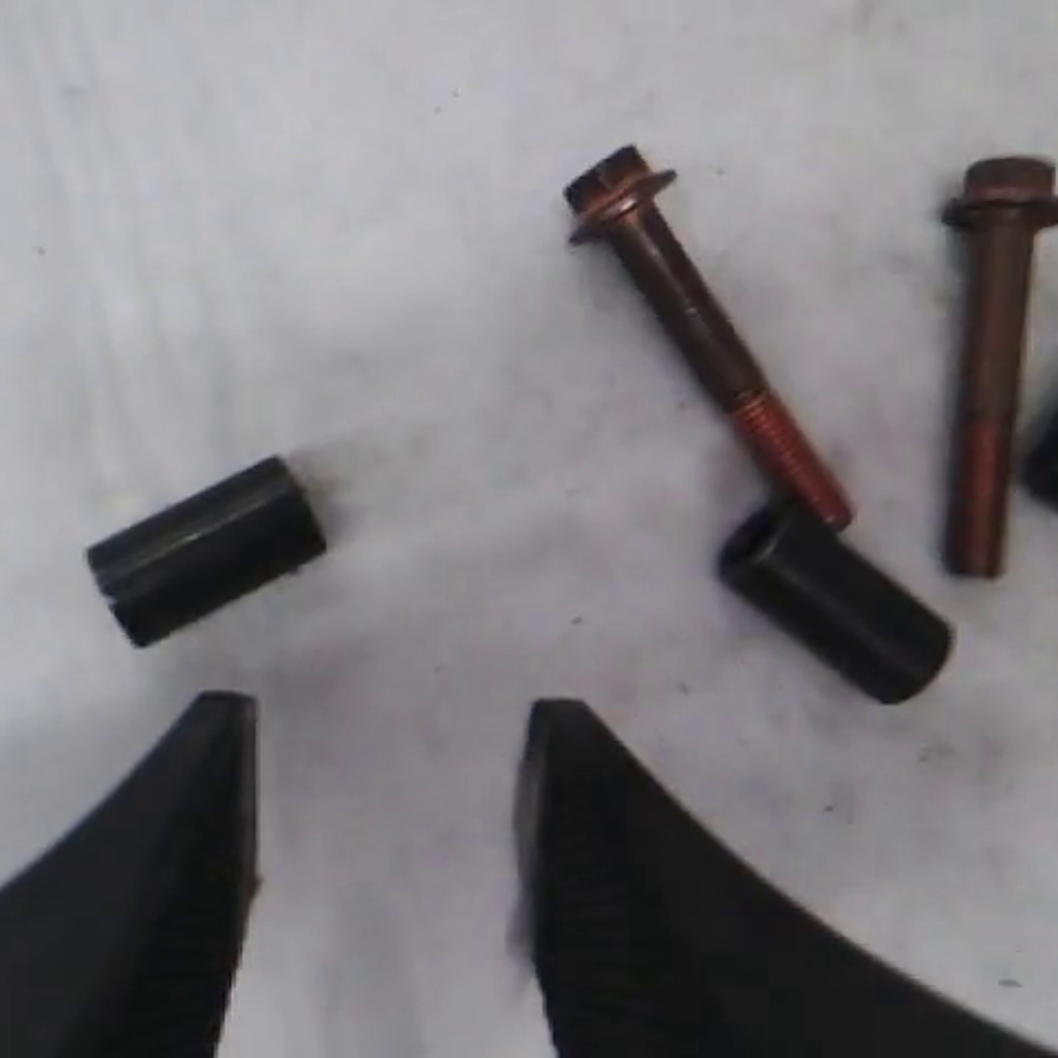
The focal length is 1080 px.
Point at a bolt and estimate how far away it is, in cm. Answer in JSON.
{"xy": [1010, 199], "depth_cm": 18.1}
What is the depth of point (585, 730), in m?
0.11
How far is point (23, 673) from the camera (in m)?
0.17
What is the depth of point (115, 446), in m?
0.17
